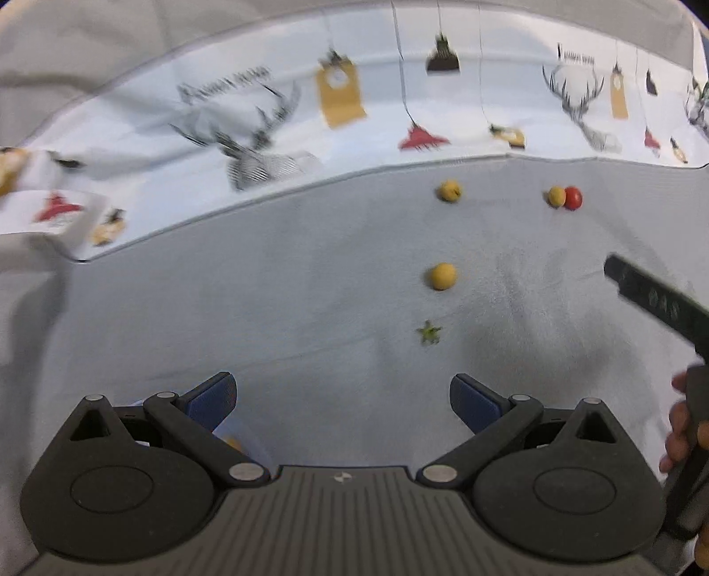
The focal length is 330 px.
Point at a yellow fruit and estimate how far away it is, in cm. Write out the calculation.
Location: (444, 274)
Edge pixels: (429, 276), (456, 276)
Apparent span = 456 − 429 = 27 px
True span ≈ 2.7 cm
Distance = focal length × true span / apparent span = 330 × 2.7 / 27 = 33.0 cm
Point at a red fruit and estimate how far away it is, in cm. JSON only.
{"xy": [574, 199], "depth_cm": 34.9}
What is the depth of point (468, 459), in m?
0.064
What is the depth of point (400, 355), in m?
0.286
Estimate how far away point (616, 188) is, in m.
0.379
